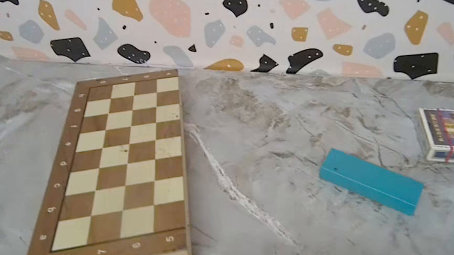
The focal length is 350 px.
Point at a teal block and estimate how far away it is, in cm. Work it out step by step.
Pixel: (388, 188)
Edge pixels: (324, 161), (418, 200)
Apparent span = √((418 - 324)² + (200 - 161)²) = 102 px
True span ≈ 8.8 cm
Distance = focal length × true span / apparent span = 350 × 8.8 / 102 = 30.2 cm
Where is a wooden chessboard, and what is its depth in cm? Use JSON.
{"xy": [111, 233], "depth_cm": 27.6}
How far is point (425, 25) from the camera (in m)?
0.431
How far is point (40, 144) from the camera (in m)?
0.393
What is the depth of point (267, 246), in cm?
29.8
